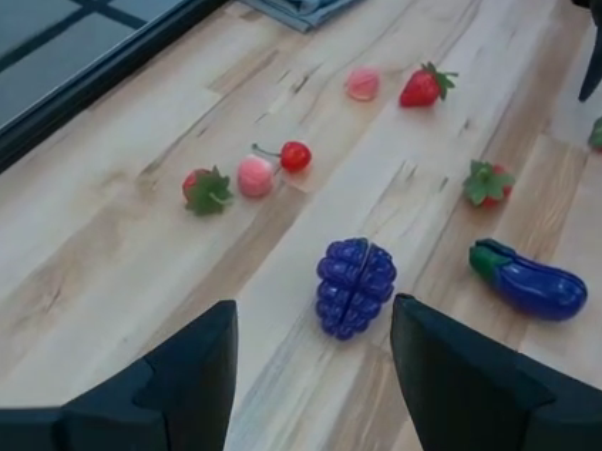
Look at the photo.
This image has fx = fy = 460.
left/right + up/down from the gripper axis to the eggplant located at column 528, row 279 Right 157 millimeters, then down 71 millimeters.
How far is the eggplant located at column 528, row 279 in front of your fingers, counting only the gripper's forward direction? Approximately 174 millimeters.
